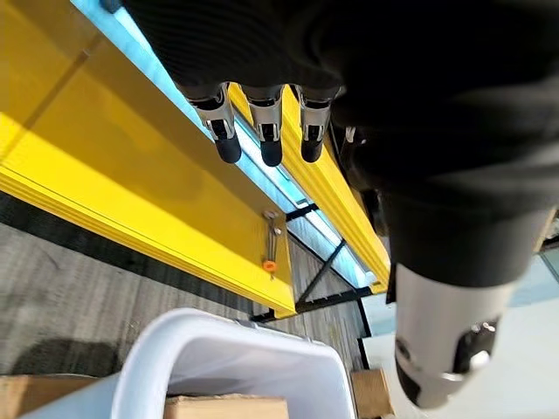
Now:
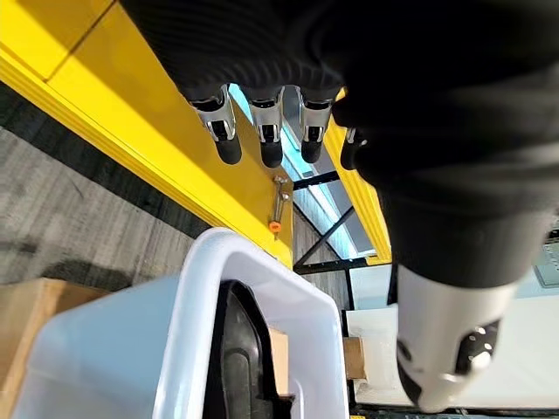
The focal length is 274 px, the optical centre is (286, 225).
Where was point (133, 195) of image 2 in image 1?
[114, 256]
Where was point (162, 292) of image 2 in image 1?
[108, 403]
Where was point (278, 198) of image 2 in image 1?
[270, 234]
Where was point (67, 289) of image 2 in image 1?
[31, 384]
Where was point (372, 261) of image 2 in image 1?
[377, 289]
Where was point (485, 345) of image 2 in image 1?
on the gripper
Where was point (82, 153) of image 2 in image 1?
[56, 222]
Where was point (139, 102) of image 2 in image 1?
[106, 165]
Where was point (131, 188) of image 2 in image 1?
[112, 250]
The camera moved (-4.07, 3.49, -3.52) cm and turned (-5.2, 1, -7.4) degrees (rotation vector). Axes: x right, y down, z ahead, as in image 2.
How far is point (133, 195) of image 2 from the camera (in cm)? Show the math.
In image 1: (114, 256)
Lens distortion: small
Without the rotation = (114, 256) rotated by (5.2, -1, 7.4) degrees = (107, 208)
Parallax in x = 107 - 133 = -26 px
Pixels from centre = 107 - 286 = -179 px
Depth = (focal length * move right - pixels from centre * move ahead) / parallax = (274 * (-4.07) - (-179) * (-3.52)) / (-26) = (-1115.18 - 630.08) / (-26) = -1745.26 / (-26) = 67.1 cm
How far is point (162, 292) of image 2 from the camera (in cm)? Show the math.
In image 1: (108, 403)
Lens distortion: small
Without the rotation = (108, 403) rotated by (5.2, -1, 7.4) degrees = (91, 348)
Parallax in x = 91 - 162 = -71 px
Pixels from centre = 91 - 286 = -195 px
Depth = (focal length * move right - pixels from centre * move ahead) / parallax = (274 * (-4.07) - (-195) * (-3.52)) / (-71) = (-1115.18 - 686.4) / (-71) = -1801.58 / (-71) = 25.4 cm
